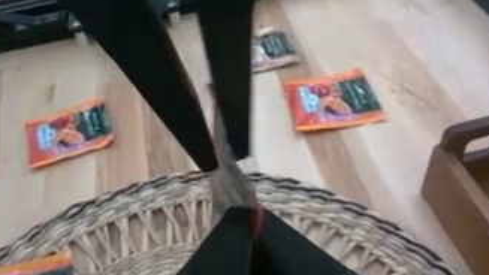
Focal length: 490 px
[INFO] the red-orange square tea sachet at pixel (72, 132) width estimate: 3 inches
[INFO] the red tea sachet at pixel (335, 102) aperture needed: 3 inches
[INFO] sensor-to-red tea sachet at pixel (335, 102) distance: 16 inches
